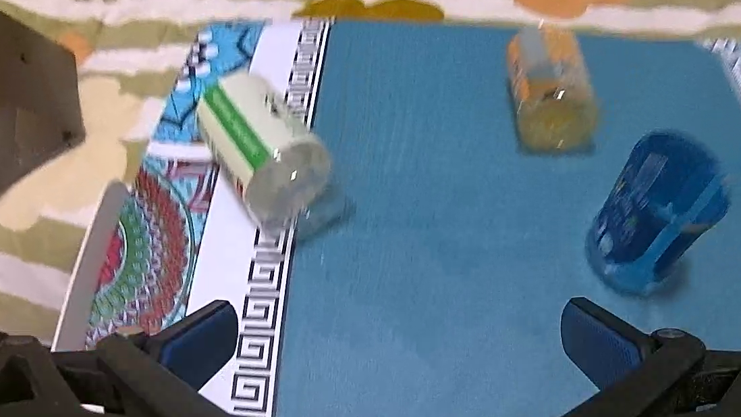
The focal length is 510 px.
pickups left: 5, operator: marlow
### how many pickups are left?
there are 5 pickups left.

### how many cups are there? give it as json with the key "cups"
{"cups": 1}

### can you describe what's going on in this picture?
a gripper is reaching over a blue mat with a patterned border, laid on a floral cloth. there's a white container with a green stripe, a small container with an orange label and a blue cup on it. part of a brown object shows in the top left corner.

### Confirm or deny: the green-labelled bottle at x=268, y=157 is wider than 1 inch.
yes

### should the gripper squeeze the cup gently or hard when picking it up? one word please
gently

